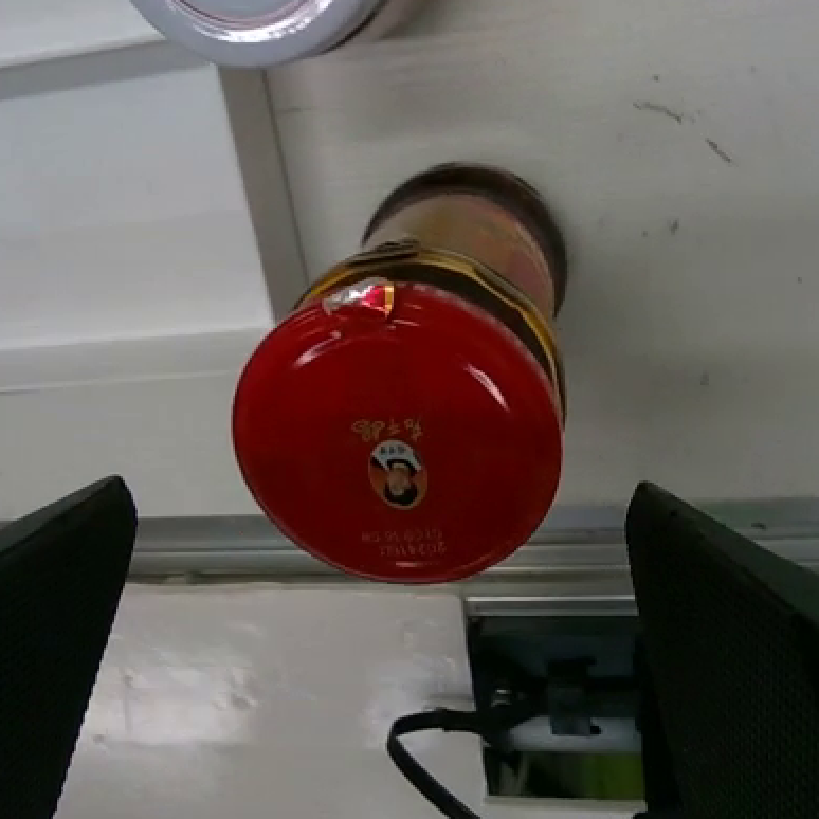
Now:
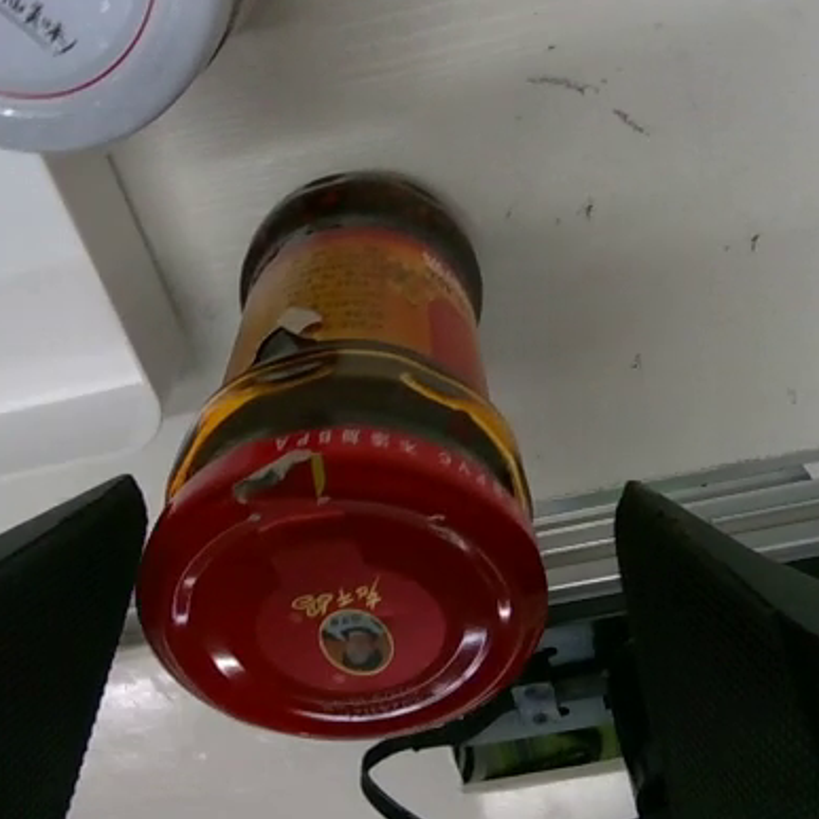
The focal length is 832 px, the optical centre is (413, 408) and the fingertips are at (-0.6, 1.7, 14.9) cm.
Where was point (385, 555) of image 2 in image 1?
[432, 391]
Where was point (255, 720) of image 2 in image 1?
[305, 534]
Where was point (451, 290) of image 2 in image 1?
[534, 255]
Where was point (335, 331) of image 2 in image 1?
[427, 244]
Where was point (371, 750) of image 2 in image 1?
[402, 718]
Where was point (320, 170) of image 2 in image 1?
[442, 159]
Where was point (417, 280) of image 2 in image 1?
[505, 235]
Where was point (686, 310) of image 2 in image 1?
[756, 334]
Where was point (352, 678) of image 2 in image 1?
[389, 510]
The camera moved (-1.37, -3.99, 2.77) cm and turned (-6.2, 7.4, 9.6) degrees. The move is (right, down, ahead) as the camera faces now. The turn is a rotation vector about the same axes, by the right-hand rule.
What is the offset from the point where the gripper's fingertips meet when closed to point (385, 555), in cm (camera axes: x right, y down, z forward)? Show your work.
Same point in image 1: (432, 391)
Lens distortion: small
Corrected for the turn = (432, 391) rotated by (6.2, -7.4, -9.6) degrees = (314, 306)
Disparity in y = 306 - 555 = -249 px
Pixels from centre = 306 - 408 = -102 px
Depth = (focal length · move down - pixels from centre · move ahead) / disparity = (832 · (-3.99) - (-102) · 2.77) / (-249) = (-3319.68 - (-282.54)) / (-249) = -3037.14 / (-249) = 12.2 cm
Right of the camera = (x - centre x) · depth / focal length = (385 - 413) · 12.2 / 832 = -0.4 cm
Down from the camera = (y - centre y) · depth / focal length = (555 - 408) · 12.2 / 832 = 2.2 cm
Offset = (right, down, depth) - fingertips = (-0.4, 2.2, 12.2) - (-0.6, 1.7, 14.9) = (0.2, 0.5, -2.7) cm
If I closed now, would that point be between the fingertips? no
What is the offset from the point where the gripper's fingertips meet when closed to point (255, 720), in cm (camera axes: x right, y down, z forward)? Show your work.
Same point in image 1: (305, 534)
Lens distortion: small
Corrected for the turn = (305, 534) rotated by (6.2, -7.4, -9.6) degrees = (211, 471)
Disparity in y = 471 - 720 = -249 px
Pixels from centre = 471 - 408 = 63 px
Depth = (focal length · move down - pixels from centre · move ahead) / disparity = (832 · (-3.99) - 63 · 2.77) / (-249) = (-3319.68 - 174.51) / (-249) = -3494.19 / (-249) = 14.0 cm
Right of the camera = (x - centre x) · depth / focal length = (255 - 413) · 14.0 / 832 = -2.7 cm
Down from the camera = (y - centre y) · depth / focal length = (720 - 408) · 14.0 / 832 = 5.2 cm
Offset = (right, down, depth) - fingertips = (-2.7, 5.2, 14.0) - (-0.6, 1.7, 14.9) = (-2.1, 3.5, -0.9) cm
If I closed now, would that point be between the fingertips? maybe
